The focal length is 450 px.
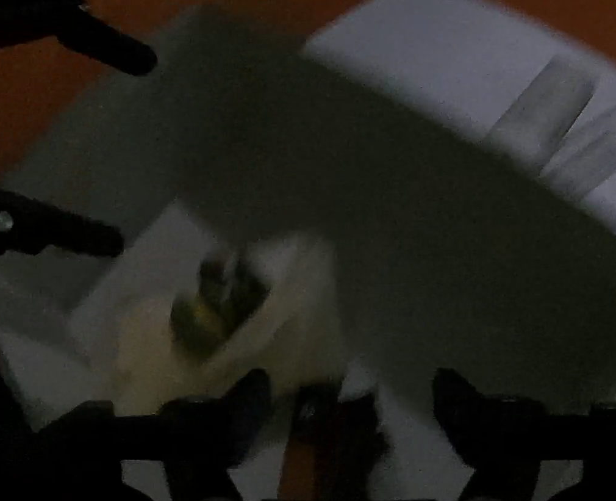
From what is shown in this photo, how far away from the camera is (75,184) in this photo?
0.294 meters

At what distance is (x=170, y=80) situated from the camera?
294mm

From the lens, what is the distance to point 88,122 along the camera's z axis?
0.274m

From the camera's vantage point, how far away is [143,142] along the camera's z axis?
0.312 meters

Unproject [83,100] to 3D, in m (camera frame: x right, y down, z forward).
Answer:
(-0.150, -0.099, 0.262)

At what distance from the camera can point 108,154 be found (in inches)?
11.80

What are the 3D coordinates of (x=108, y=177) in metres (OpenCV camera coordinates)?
(-0.148, -0.055, 0.310)

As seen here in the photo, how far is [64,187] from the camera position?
11.36 inches

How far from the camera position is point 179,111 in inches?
12.35

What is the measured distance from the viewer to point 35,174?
0.870 feet
